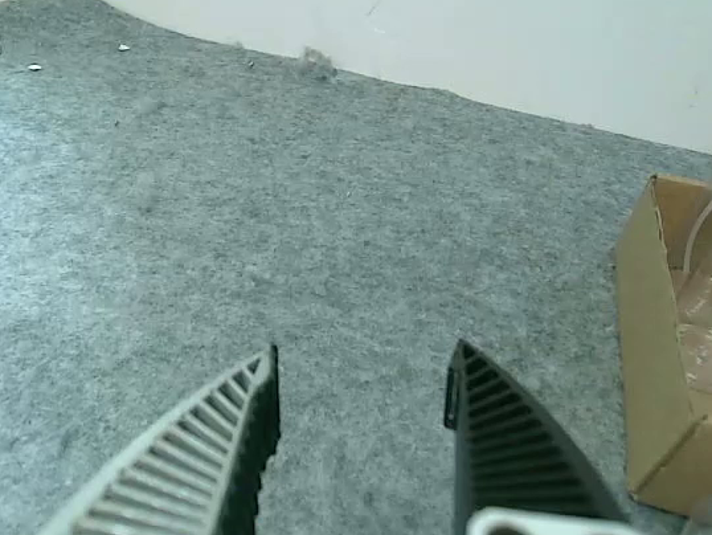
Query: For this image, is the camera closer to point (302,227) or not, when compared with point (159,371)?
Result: no
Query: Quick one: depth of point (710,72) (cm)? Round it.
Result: 41 cm
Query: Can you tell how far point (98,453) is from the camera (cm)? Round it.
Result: 22 cm
